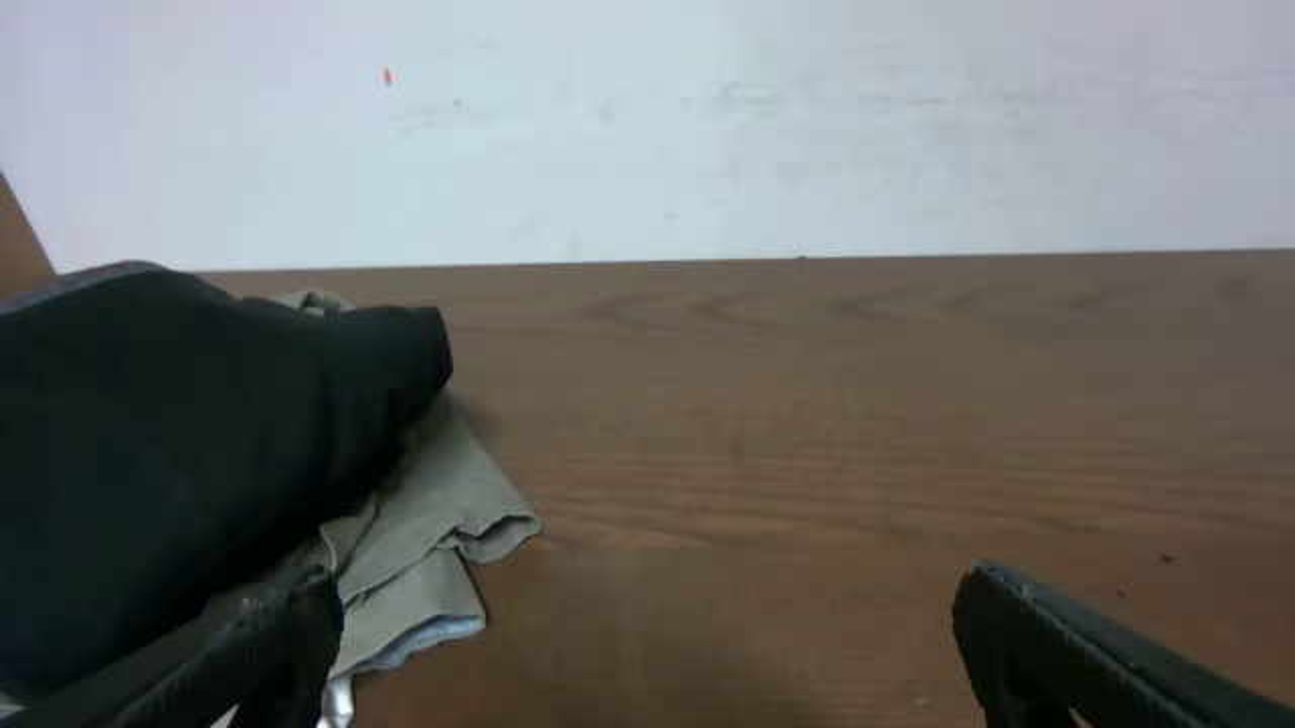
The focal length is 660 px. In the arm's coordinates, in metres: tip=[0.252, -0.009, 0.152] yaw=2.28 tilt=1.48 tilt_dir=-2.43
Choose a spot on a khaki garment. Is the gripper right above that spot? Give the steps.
Khaki garment: pixel (423, 528)
Spot straight below the gripper: below the image
Error right in the image ~ -0.101 m
Error up in the image ~ 0.148 m
Image right, in the arm's axes = (cos(yaw), sin(yaw)) = (cos(2.28), sin(2.28)) = (-0.651, 0.759)
Image up, in the arm's axes = (-sin(yaw), cos(yaw)) = (-0.759, -0.651)
Move = error right * image right + error up * image up = -0.101 * (-0.651, 0.759) + 0.148 * (-0.759, -0.651) = (-0.047, -0.173) m
Goal = tip + move = (0.252, -0.009) + (-0.047, -0.173) = (0.205, -0.182) m
Length of the move = sqrt((-0.047)**2 + (-0.173)**2) = 0.179 m
Lined up (within 0.02 m)? 0.179 >= 0.02, so no
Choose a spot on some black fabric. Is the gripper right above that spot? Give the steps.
Black fabric: pixel (185, 445)
Spot straight below the gripper: below the image
Error right in the image ~ -0.153 m
Error up in the image ~ 0.105 m
Image right, in the arm's axes = (cos(yaw), sin(yaw)) = (cos(2.28), sin(2.28)) = (-0.651, 0.759)
Image up, in the arm's axes = (-sin(yaw), cos(yaw)) = (-0.759, -0.651)
Move = error right * image right + error up * image up = -0.153 * (-0.651, 0.759) + 0.105 * (-0.759, -0.651) = (0.020, -0.184) m
Goal = tip + move = (0.252, -0.009) + (0.020, -0.184) = (0.272, -0.193) m
Length of the move = sqrt(0.020**2 + (-0.184)**2) = 0.185 m
Lined up (within 0.02 m)? 0.185 >= 0.02, so no
